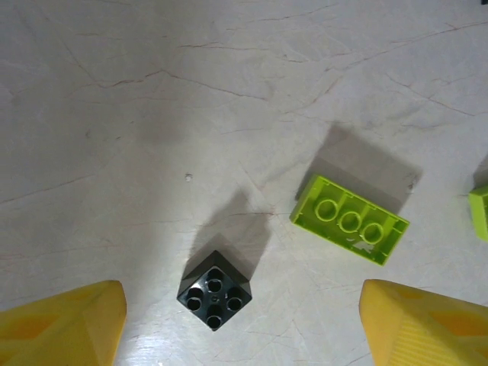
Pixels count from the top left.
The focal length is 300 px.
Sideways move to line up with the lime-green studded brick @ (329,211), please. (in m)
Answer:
right: 0.051 m
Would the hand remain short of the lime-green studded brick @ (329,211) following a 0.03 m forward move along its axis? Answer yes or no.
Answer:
yes
